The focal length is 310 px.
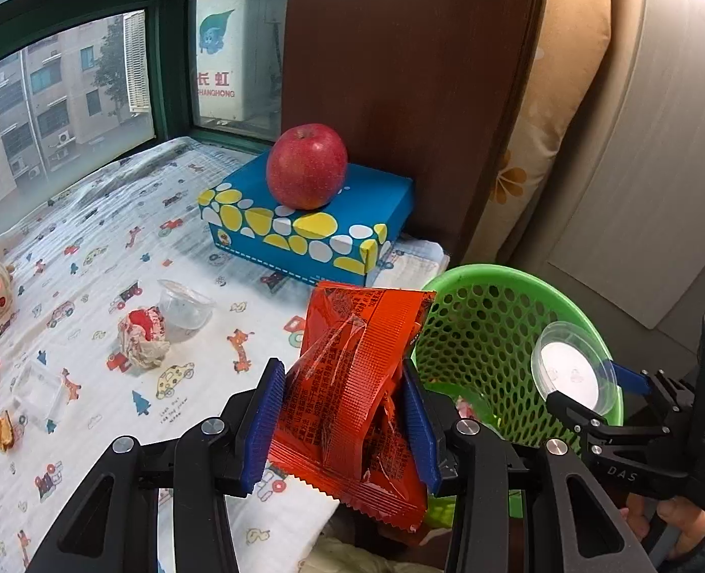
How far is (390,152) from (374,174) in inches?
1.44

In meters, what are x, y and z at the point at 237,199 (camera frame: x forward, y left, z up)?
(0.326, 0.129, 0.098)

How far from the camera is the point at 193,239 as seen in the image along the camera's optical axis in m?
0.400

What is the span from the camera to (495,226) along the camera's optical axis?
68.0cm

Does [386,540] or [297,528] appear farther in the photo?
[386,540]

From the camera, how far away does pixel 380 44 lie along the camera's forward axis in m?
0.282

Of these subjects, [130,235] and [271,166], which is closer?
[271,166]

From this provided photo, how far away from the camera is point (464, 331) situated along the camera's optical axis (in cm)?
39.0

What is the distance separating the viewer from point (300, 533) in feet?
0.592

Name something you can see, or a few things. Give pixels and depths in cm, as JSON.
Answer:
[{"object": "dark panel", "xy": [405, 93], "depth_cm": 31.3}, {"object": "blue box", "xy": [309, 232], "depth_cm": 29.3}]

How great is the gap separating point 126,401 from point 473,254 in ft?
2.597

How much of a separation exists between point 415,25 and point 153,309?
418mm

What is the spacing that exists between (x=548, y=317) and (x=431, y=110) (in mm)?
287

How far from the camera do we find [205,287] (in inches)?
13.54

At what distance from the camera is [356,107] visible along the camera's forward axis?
0.351 metres

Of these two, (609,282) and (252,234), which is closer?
(252,234)

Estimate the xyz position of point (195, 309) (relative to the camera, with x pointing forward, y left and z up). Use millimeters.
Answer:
(287, 159, -23)

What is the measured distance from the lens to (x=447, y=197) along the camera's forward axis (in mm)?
377
